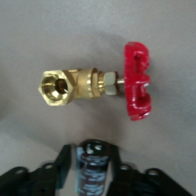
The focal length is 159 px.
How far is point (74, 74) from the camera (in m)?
0.112
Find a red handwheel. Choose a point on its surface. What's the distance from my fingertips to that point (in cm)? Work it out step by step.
Where the fingertips would meet: pixel (89, 159), depth ≈ 16.4 cm
Red handwheel: pixel (137, 81), depth ≈ 8.8 cm
Ahead = object depth − fingertip depth = 8.8 − 16.4 = -7.6 cm
Right of the fingertips ≈ 3.1 cm
Down from the fingertips ≈ -7.2 cm
Straight-line distance = √(ahead² + right² + down²) = √((-7.6)² + 3.1² + (-7.2)²) = 10.9 cm
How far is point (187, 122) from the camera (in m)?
0.138
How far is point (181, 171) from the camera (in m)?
0.155
